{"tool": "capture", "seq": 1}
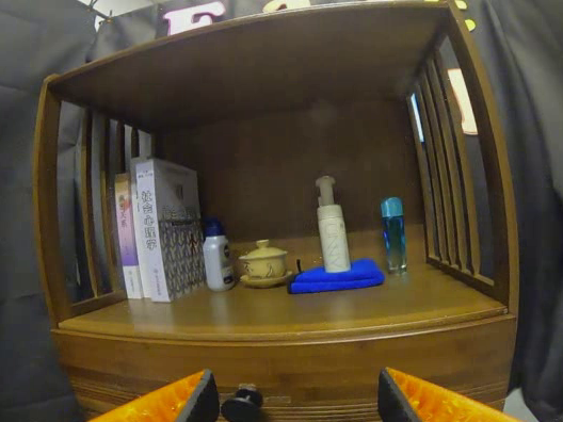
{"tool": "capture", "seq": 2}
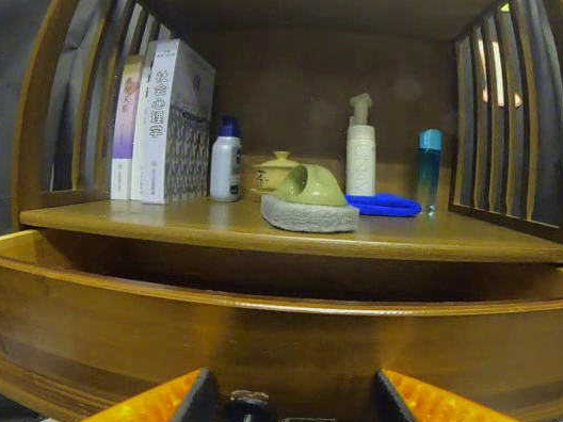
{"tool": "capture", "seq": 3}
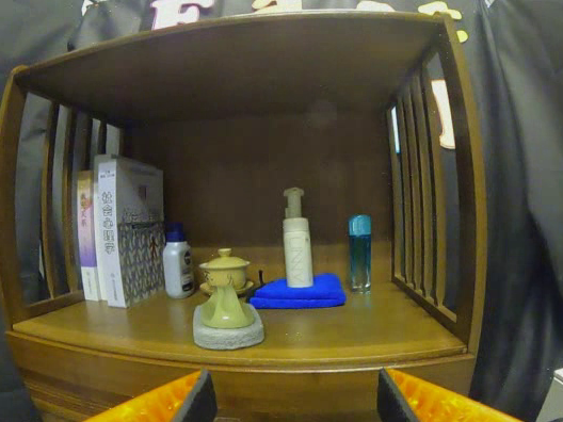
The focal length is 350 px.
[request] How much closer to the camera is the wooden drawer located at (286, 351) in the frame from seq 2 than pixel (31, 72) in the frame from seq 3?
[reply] 21.4 centimeters.
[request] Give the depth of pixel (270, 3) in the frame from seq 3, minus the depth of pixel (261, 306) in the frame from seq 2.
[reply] 121.8 centimeters.
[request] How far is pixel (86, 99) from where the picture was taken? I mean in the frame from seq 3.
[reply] About 47.9 centimeters.
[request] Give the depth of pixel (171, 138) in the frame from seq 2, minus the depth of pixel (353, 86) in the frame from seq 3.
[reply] -8.6 centimeters.
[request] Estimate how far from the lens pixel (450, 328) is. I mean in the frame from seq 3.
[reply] About 31.7 centimeters.
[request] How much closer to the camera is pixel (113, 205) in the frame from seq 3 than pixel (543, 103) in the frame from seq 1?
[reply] 44.1 centimeters.
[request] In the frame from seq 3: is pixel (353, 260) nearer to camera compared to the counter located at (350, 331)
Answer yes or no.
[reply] No.
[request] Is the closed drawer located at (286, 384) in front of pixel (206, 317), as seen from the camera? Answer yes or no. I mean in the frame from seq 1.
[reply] Yes.
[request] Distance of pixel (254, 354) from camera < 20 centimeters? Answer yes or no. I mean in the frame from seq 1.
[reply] No.
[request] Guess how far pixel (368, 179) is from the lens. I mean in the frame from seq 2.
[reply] About 50.3 centimeters.
